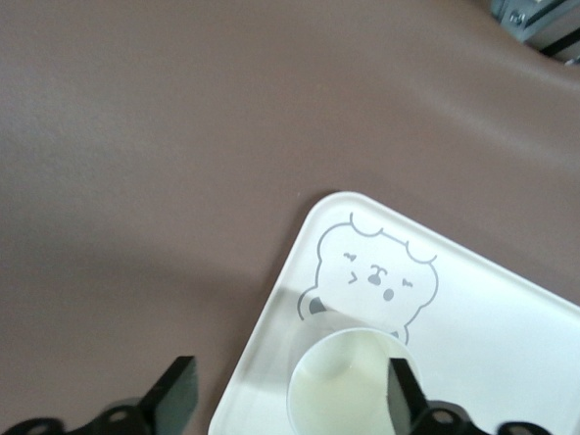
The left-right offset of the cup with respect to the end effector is 2.8 centimeters to the right.
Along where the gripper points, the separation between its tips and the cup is 5.3 centimeters.
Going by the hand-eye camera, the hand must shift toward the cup down.
